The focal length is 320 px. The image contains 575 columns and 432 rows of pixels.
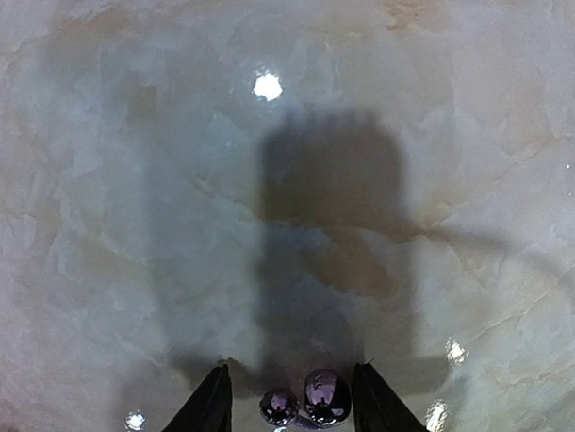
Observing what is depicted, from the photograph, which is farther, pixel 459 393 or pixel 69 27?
pixel 459 393

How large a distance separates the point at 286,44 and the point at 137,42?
41 millimetres

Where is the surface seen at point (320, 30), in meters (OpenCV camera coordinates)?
(0.008, -0.047, 0.072)

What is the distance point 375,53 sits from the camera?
0.073 meters

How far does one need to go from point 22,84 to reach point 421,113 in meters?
0.125

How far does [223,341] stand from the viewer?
3.64 inches

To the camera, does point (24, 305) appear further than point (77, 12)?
Yes

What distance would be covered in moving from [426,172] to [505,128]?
29mm

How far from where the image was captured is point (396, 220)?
0.082m

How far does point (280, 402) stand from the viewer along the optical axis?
0.091 m

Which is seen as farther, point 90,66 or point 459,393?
point 459,393

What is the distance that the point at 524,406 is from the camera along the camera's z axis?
0.099 metres

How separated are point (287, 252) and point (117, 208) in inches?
1.98

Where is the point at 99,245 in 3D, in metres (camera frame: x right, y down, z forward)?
(-0.058, 0.009, 0.087)

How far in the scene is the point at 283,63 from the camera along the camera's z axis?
74 millimetres

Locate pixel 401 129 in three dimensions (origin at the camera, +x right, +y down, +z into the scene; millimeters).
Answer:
(29, -22, 77)

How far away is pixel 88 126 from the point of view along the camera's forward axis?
0.259 feet

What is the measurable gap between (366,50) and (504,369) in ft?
0.394

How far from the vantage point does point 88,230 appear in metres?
0.086

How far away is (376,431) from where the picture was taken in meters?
0.066

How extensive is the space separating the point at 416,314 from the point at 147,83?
3.97 inches
